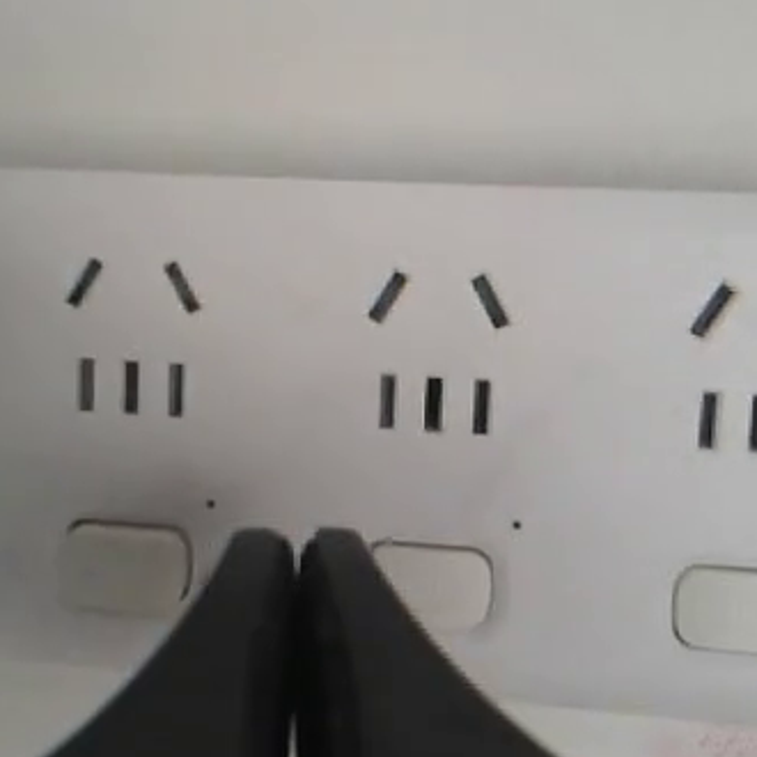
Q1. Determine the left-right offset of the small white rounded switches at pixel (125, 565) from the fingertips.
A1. Left by 2.3 centimeters.

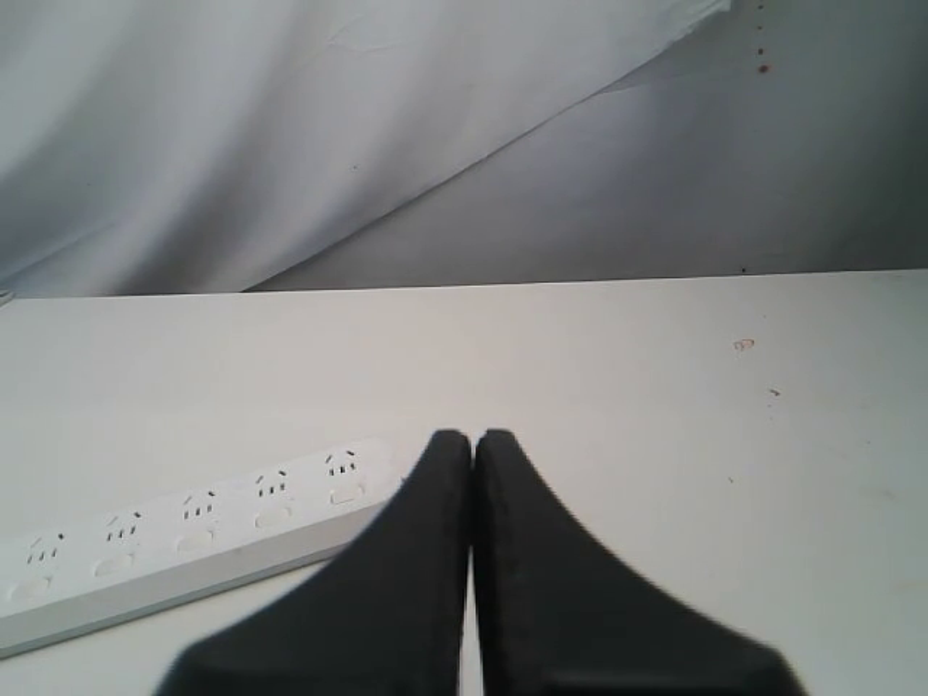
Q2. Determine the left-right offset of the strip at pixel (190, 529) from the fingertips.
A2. Left by 15.2 centimeters.

